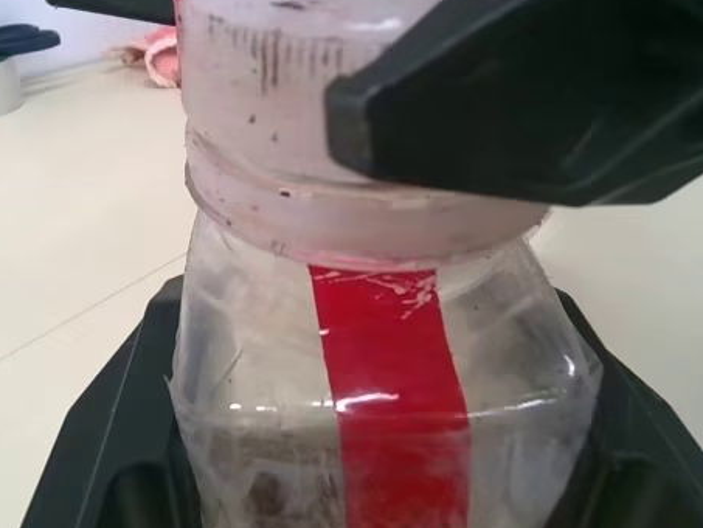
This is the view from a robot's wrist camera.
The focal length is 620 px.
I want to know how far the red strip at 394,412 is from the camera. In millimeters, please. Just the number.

56

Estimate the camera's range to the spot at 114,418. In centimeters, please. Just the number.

6.0

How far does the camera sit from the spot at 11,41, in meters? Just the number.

0.535

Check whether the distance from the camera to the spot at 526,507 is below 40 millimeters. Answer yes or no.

no

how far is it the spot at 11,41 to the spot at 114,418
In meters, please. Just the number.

0.602

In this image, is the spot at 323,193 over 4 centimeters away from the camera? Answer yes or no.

yes

